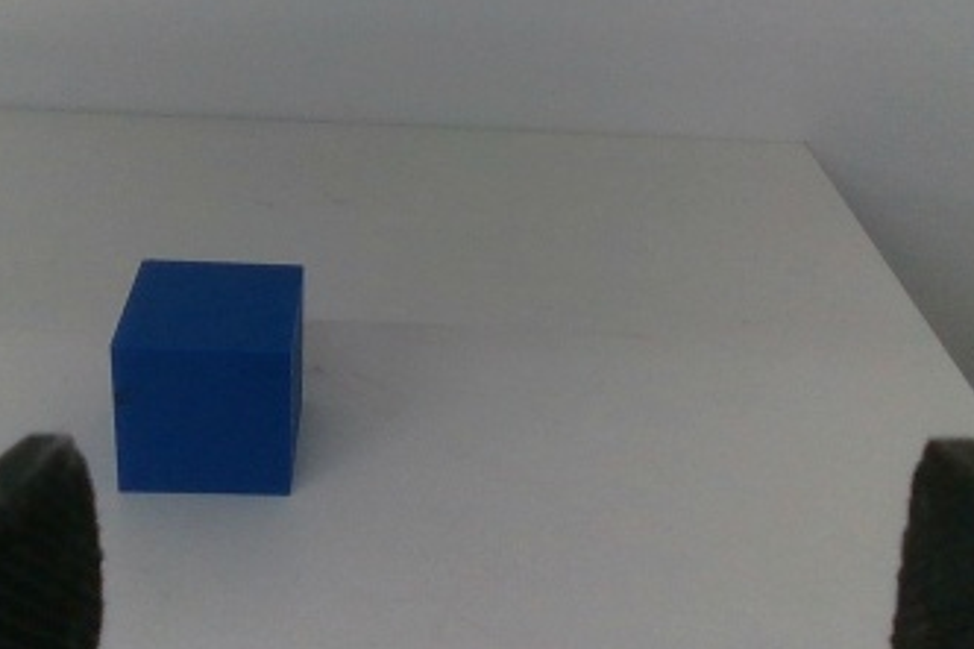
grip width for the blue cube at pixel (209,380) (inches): 2
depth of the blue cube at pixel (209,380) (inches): 15
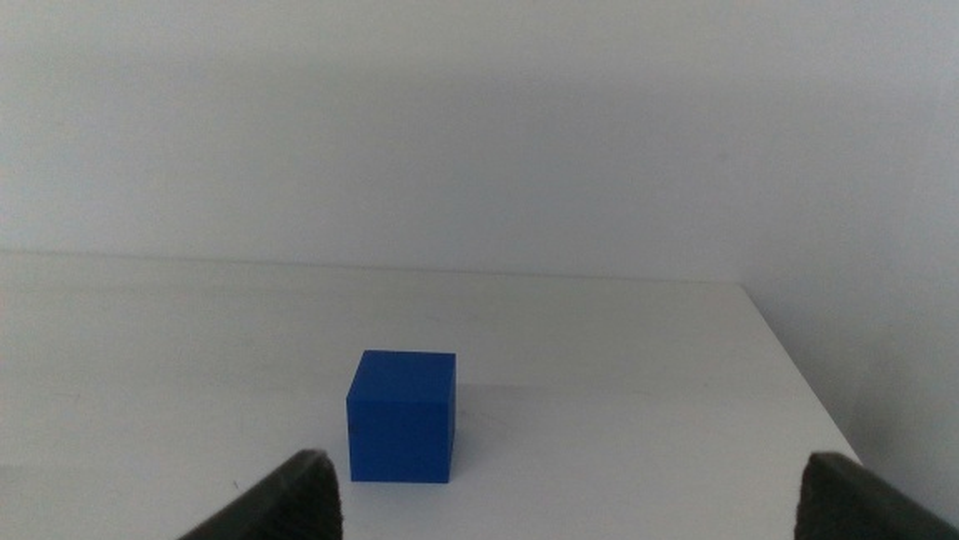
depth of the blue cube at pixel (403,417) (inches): 15
